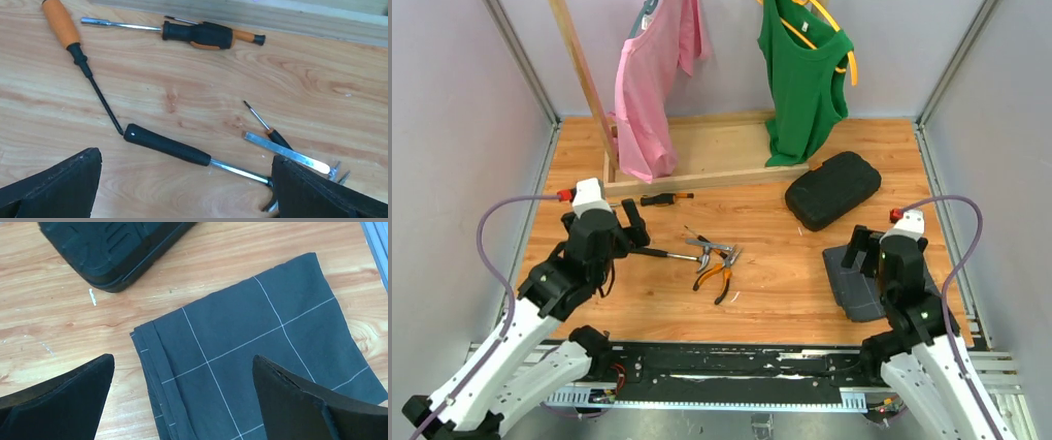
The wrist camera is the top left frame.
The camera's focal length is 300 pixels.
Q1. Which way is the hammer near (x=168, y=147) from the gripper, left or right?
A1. Left, that's it.

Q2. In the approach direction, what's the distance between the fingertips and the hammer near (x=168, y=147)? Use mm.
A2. Close to 117 millimeters.

